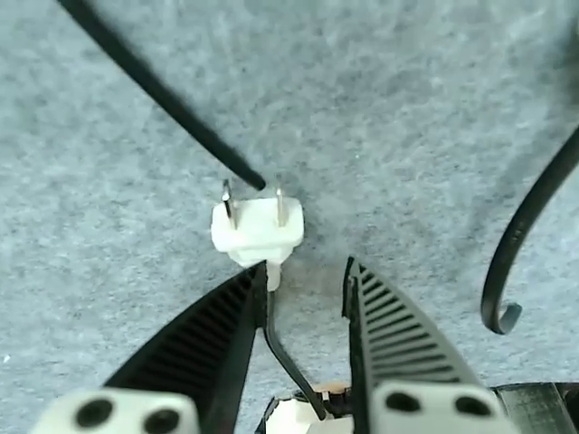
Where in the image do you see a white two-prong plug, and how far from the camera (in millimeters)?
[258, 229], 109 millimeters

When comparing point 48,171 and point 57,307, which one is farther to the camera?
point 57,307

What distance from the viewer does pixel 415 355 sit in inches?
3.44

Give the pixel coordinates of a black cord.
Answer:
(164,99)

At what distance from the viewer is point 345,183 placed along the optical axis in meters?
0.107

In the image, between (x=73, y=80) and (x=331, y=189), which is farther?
(x=331, y=189)

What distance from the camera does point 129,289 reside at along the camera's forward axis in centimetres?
13.9

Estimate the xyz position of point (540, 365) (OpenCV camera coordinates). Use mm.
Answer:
(144, 85, 235)

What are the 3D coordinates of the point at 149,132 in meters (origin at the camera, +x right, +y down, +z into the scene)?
(-0.031, -0.019, 0.090)

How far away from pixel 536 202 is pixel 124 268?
0.386ft

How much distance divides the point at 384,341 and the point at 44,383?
0.183 m

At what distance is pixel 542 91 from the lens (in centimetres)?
9.0

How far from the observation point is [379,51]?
7.9 centimetres

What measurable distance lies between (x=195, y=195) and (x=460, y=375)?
0.073 metres

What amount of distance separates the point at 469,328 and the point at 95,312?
0.158 m

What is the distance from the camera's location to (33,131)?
8.7cm

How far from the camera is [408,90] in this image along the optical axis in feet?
0.286

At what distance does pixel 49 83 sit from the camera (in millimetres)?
79
